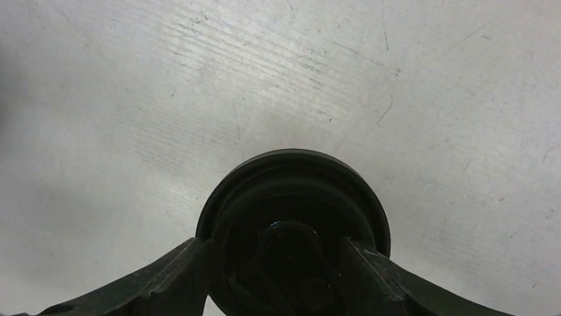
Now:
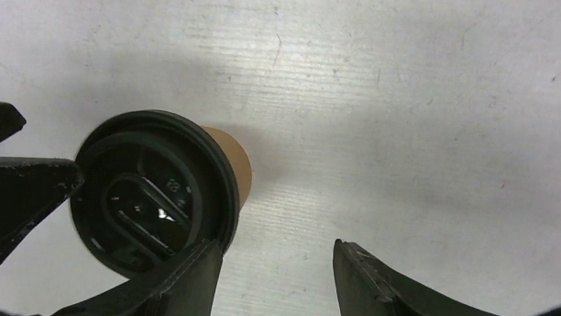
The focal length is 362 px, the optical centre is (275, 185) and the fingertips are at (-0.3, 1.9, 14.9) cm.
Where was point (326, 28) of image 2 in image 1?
[437, 106]
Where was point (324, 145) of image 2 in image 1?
[398, 210]
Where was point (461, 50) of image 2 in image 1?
[541, 164]
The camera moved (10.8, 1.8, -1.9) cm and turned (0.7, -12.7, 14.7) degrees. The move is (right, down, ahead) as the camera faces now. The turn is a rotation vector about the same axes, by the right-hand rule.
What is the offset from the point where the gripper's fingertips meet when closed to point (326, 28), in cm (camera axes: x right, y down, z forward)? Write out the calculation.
Match in image 1: (437, 106)
Lens distortion: small
Corrected for the turn = (437, 106) rotated by (-0.7, 12.7, -14.7) degrees = (514, 46)
Disparity in x = 514 - 326 = 188 px
Pixels from centre = 514 - 275 = 239 px
Depth = (focal length × move right - pixels from centre × move ahead) / disparity = (362 × 10.8 - 239 × (-1.9)) / 188 = (3909.6 - (-454.1)) / 188 = 4363.7 / 188 = 23.2 cm
Right of the camera = (x - centre x) × depth / focal length = (326 - 275) × 23.2 / 362 = 3.3 cm
Down from the camera = (y - centre y) × depth / focal length = (28 - 185) × 23.2 / 362 = -10.1 cm
From the fingertips = (right, down, depth) - fingertips = (3.3, -10.1, 23.2) - (-0.3, 1.9, 14.9) = (3.6, -12.0, 8.3) cm
Between the fingers? no
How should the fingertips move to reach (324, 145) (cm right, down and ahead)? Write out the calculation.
Match in image 1: (398, 210)
Lens distortion: small
Corrected for the turn = (398, 210) rotated by (-0.7, 12.7, -14.7) degrees = (499, 171)
Disparity in x = 499 - 324 = 175 px
Pixels from centre = 499 - 275 = 224 px
Depth = (focal length × move right - pixels from centre × move ahead) / disparity = (362 × 10.8 - 224 × (-1.9)) / 175 = (3909.6 - (-425.6)) / 175 = 4335.2 / 175 = 24.8 cm
Right of the camera = (x - centre x) × depth / focal length = (324 - 275) × 24.8 / 362 = 3.4 cm
Down from the camera = (y - centre y) × depth / focal length = (145 - 185) × 24.8 / 362 = -2.7 cm
From the fingertips = (right, down, depth) - fingertips = (3.4, -2.7, 24.8) - (-0.3, 1.9, 14.9) = (3.7, -4.6, 9.9) cm
Between the fingers? no
